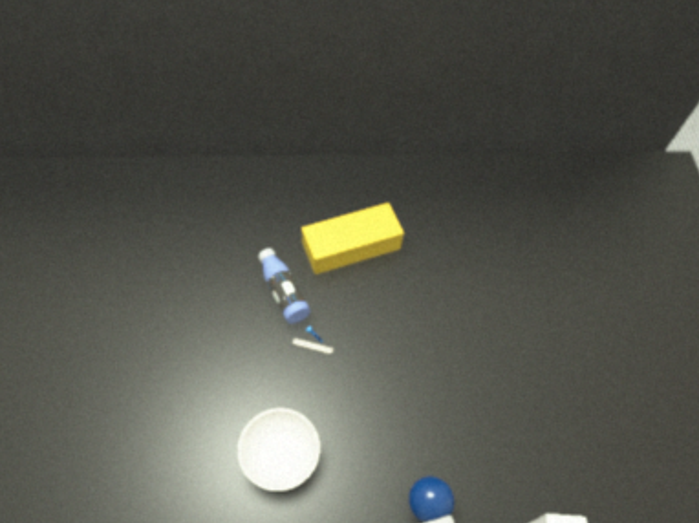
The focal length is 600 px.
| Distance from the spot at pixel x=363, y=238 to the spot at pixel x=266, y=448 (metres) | 0.415 |
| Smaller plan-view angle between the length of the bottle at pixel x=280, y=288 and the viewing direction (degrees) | 31 |
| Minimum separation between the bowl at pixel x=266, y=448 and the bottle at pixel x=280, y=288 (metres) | 0.167 |
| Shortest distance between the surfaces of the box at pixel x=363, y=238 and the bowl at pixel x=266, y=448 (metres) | 0.280 |
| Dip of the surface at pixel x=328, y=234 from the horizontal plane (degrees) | 0 |
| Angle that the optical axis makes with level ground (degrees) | 58 |
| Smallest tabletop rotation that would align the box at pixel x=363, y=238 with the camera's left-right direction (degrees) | 21 |
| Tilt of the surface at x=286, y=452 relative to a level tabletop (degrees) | 0 |
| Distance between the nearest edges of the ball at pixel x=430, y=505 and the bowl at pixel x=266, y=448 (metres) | 0.148 |
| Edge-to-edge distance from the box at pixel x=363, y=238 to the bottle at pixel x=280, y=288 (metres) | 0.047 |
